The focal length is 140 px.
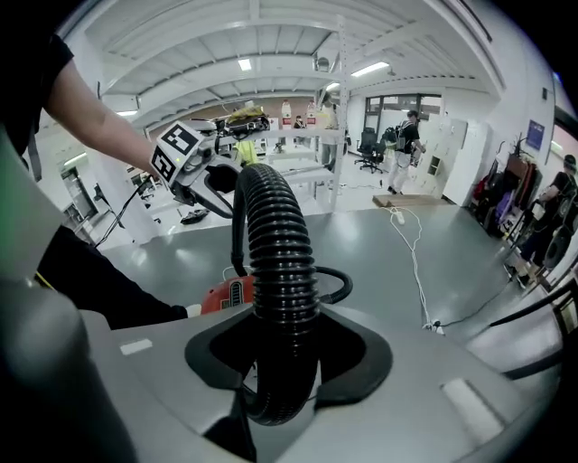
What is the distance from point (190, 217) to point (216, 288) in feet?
5.20

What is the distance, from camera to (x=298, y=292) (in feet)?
0.24

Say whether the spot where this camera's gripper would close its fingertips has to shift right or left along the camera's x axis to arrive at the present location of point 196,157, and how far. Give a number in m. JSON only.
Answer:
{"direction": "left", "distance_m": 0.154}

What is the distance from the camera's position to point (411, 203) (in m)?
1.61

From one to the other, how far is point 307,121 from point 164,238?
1.73m

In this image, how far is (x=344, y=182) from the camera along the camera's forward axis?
2731mm

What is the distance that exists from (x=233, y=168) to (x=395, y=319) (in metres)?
0.97

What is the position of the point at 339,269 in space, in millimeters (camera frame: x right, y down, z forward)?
(335, 222, 849)

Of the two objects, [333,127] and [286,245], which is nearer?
[286,245]

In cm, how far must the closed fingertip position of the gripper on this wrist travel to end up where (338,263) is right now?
86.0

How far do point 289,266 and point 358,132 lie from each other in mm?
6415

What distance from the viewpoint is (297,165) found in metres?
1.31

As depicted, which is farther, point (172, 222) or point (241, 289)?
point (172, 222)

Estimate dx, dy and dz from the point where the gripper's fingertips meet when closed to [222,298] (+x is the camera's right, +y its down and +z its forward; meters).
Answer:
(-0.161, 0.112, 0.209)

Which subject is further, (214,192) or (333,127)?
(333,127)

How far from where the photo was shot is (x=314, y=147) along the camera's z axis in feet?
4.69

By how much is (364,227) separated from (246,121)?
124.0cm

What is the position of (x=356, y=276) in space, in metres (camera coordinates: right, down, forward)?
(0.435, 0.262, 0.797)

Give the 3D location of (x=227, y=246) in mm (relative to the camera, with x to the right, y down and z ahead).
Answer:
(-487, 92, 1047)

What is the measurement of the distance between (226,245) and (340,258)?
0.88 meters

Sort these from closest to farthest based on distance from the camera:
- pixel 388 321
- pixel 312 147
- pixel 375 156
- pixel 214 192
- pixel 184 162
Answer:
pixel 184 162 → pixel 214 192 → pixel 388 321 → pixel 312 147 → pixel 375 156

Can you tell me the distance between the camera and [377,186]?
8.354 feet

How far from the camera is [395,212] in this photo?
125.0 centimetres

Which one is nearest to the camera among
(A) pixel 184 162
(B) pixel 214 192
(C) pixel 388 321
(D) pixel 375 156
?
(A) pixel 184 162

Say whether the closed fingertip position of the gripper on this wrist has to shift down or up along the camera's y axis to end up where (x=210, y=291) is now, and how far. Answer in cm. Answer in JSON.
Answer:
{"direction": "down", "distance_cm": 10.4}

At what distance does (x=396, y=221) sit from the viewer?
1167mm

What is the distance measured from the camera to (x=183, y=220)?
1.48m
